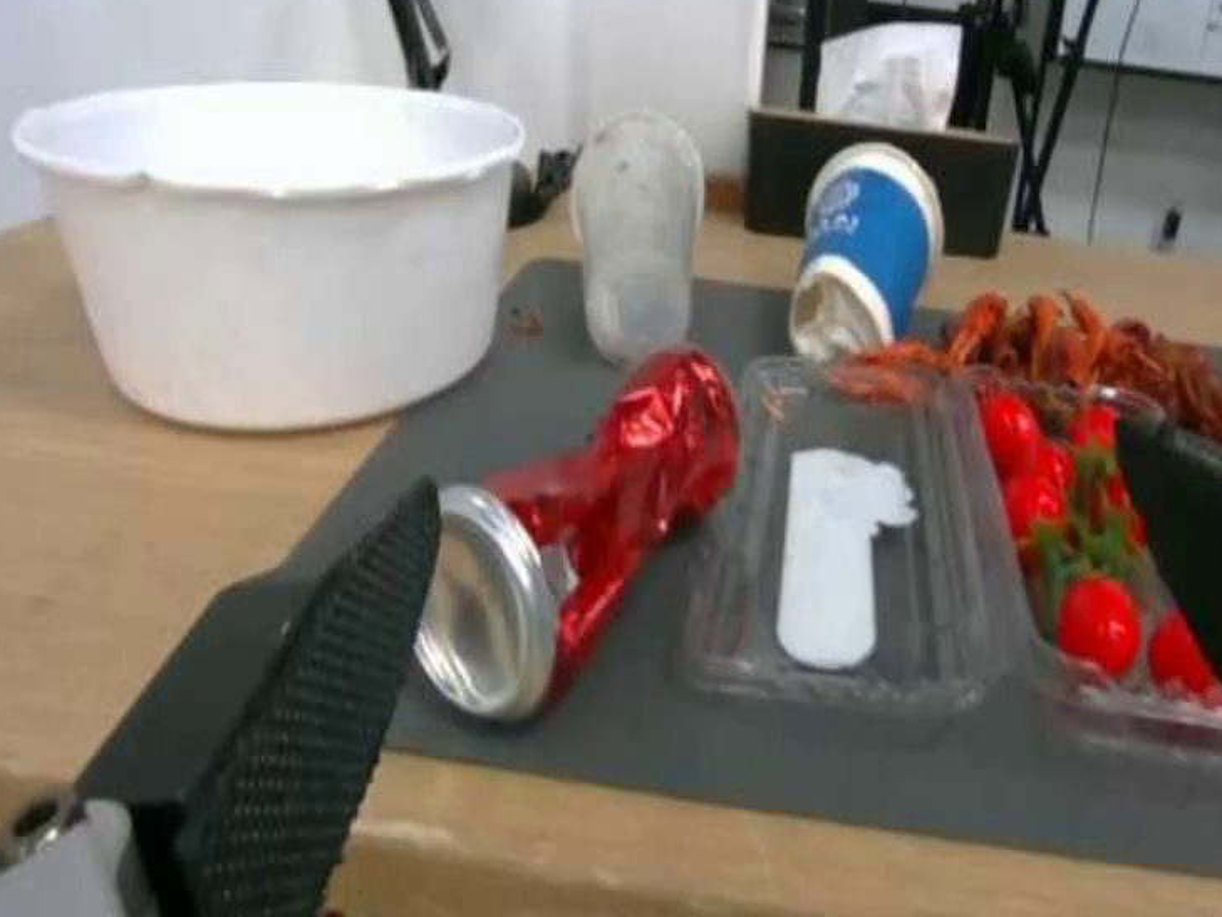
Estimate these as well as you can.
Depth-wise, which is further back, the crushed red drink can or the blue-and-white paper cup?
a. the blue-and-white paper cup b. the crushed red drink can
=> a
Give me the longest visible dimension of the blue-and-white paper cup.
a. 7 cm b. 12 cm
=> b
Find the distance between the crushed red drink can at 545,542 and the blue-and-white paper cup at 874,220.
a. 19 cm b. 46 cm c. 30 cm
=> c
